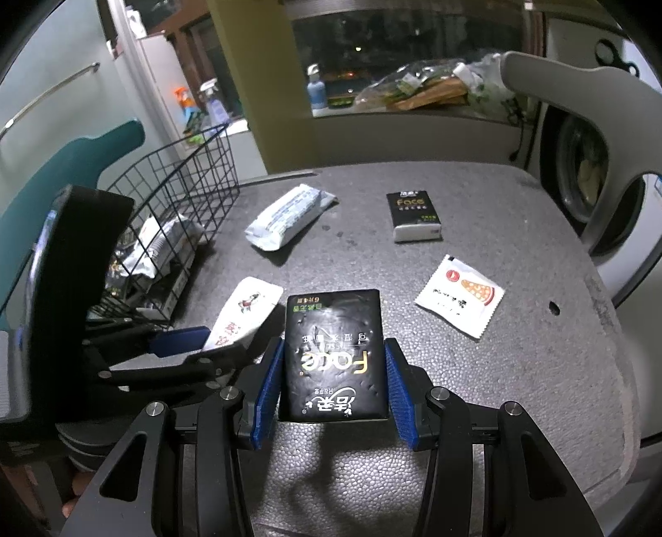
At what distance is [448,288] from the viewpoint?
209mm

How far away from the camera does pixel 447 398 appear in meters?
0.071

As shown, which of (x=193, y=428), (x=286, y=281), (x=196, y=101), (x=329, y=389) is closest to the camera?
(x=193, y=428)

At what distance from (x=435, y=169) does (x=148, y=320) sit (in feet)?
1.451

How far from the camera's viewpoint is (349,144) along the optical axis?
853mm

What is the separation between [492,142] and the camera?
722mm

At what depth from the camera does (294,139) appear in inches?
25.93

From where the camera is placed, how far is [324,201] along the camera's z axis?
1.033ft

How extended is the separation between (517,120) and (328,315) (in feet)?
3.375

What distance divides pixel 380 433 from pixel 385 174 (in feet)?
1.095

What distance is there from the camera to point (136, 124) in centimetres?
31.4

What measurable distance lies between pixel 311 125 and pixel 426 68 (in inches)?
20.11

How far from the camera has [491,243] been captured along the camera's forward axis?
0.785 feet

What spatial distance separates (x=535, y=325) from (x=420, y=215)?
0.160 m

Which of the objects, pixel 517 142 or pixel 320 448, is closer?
pixel 320 448

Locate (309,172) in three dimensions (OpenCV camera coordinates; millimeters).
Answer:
(-34, -153, 390)

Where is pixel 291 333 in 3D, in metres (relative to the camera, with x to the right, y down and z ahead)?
(-0.019, 0.031, 0.118)

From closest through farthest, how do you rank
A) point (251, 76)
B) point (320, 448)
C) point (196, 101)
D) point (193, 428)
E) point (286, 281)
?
point (193, 428) → point (320, 448) → point (286, 281) → point (251, 76) → point (196, 101)

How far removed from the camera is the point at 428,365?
0.174 m

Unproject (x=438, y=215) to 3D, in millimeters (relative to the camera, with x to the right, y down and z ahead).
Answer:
(127, -63, 280)

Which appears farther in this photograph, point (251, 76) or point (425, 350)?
point (251, 76)

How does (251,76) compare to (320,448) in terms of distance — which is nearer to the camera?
(320,448)

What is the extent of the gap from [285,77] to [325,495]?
81.1cm
